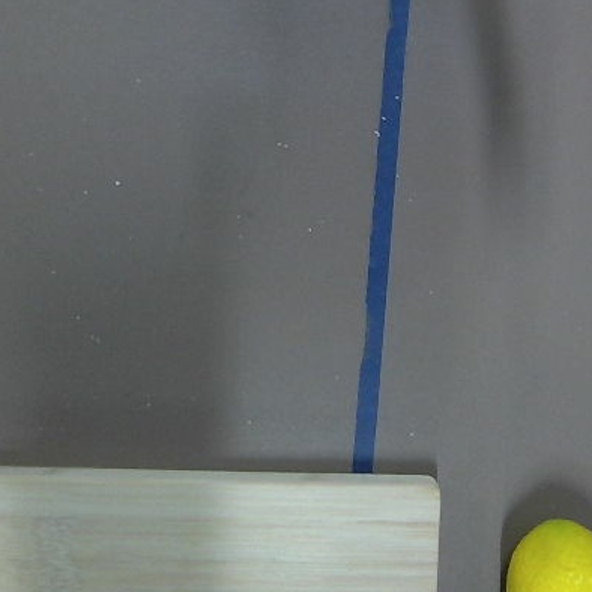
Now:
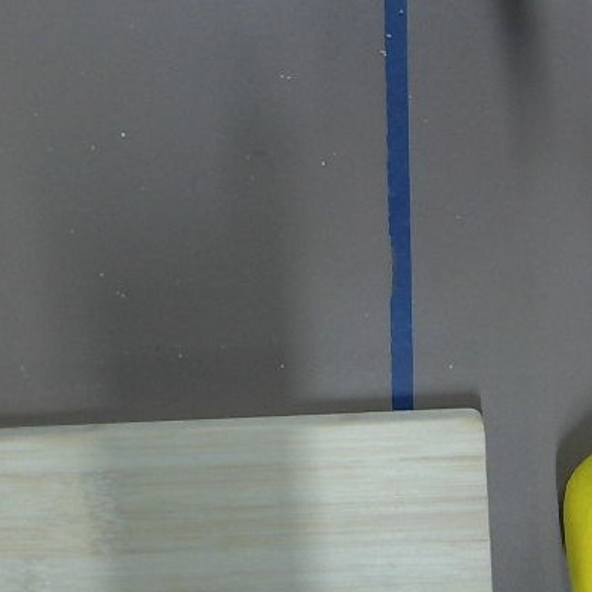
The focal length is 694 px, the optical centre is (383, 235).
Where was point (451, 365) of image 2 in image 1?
[412, 432]
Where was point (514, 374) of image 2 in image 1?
[471, 445]
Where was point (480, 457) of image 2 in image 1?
[433, 524]
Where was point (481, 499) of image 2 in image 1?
[431, 565]
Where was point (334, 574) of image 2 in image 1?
out of view
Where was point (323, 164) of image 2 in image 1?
[310, 230]
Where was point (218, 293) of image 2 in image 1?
[194, 346]
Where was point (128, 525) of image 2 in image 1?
[78, 573]
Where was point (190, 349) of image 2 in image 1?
[159, 398]
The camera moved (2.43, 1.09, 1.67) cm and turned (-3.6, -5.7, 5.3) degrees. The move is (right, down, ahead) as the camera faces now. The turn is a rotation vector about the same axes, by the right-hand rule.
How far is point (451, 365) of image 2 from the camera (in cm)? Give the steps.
Same point in image 1: (412, 432)
Lens distortion: small
With the camera's turn undone = (412, 432) rotated by (3.6, 5.7, -5.3) degrees = (497, 381)
Parallax in x = 497 - 451 = 46 px
Pixels from centre = 497 - 383 = 114 px
Depth = (focal length × move right - pixels from centre × move ahead) / parallax = (694 × 2.43 - 114 × 1.67) / 46 = (1686.42 - 190.38) / 46 = 1496.04 / 46 = 32.5 cm
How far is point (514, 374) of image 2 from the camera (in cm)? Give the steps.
Same point in image 1: (471, 445)
Lens distortion: small
With the camera's turn undone = (471, 445) rotated by (3.6, 5.7, -5.3) degrees = (557, 390)
Parallax in x = 557 - 514 = 43 px
Pixels from centre = 557 - 383 = 174 px
Depth = (focal length × move right - pixels from centre × move ahead) / parallax = (694 × 2.43 - 174 × 1.67) / 43 = (1686.42 - 290.58) / 43 = 1395.84 / 43 = 32.5 cm
